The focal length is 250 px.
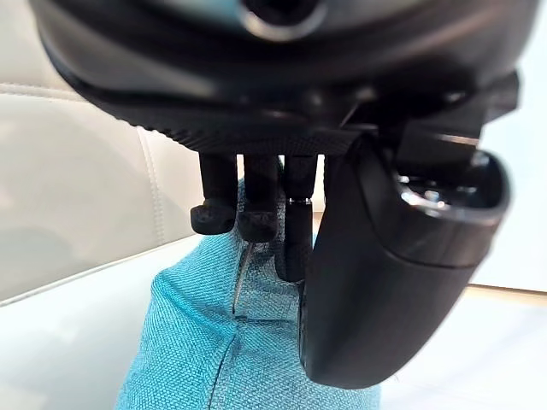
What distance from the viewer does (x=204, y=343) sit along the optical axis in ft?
0.352

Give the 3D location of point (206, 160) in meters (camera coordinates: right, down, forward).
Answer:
(-0.033, -0.026, 0.110)

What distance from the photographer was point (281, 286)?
0.389 feet

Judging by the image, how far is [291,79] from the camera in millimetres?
43

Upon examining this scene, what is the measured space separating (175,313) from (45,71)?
291 millimetres

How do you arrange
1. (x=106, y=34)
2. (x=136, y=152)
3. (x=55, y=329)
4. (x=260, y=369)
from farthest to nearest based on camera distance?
(x=136, y=152)
(x=55, y=329)
(x=260, y=369)
(x=106, y=34)

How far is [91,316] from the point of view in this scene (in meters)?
0.243

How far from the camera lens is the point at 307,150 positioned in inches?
2.71

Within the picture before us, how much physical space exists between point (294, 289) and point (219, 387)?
4.9cm

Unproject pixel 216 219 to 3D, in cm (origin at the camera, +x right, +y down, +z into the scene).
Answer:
(-3.0, 0.0, 11.4)

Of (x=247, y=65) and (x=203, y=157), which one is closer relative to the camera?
(x=247, y=65)

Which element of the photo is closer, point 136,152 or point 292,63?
point 292,63

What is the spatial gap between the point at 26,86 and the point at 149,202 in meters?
0.163

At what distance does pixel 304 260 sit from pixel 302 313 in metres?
0.038

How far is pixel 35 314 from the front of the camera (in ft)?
0.745

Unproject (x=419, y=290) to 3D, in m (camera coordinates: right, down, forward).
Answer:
(0.026, 0.014, 0.048)

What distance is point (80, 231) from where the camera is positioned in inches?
11.05

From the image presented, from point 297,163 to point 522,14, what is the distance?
83 millimetres

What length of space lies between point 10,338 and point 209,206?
9.28 inches

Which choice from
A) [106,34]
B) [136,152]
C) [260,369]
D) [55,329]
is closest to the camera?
[106,34]

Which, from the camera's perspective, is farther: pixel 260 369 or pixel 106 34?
pixel 260 369

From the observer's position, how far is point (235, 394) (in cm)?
9.8

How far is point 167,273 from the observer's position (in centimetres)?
13.0
